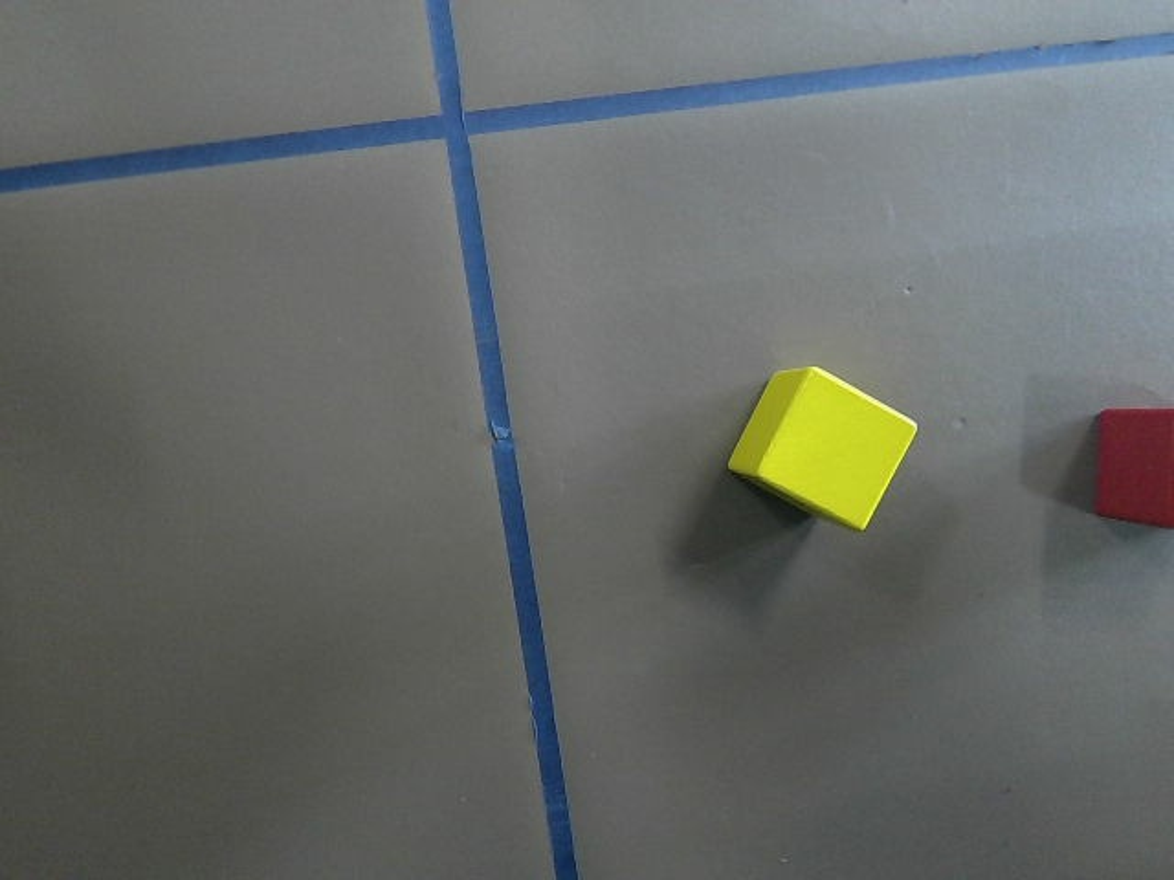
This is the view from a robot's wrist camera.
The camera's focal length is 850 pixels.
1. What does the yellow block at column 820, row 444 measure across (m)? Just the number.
0.062
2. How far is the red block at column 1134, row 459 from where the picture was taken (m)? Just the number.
0.367
